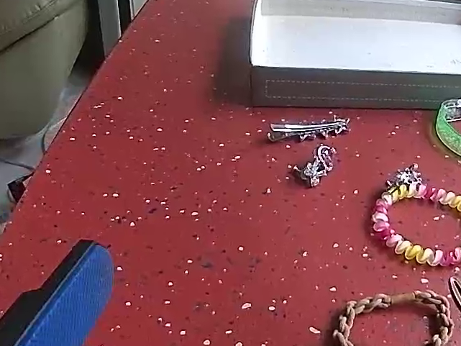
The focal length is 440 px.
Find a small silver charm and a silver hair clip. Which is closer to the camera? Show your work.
Small silver charm: pixel (320, 165), depth ≈ 28.9 cm
Silver hair clip: pixel (284, 129), depth ≈ 31.8 cm
Compare the depths: 28.9 < 31.8
Answer: small silver charm
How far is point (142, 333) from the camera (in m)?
0.19
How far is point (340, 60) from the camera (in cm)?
42.7
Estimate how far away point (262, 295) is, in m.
0.21
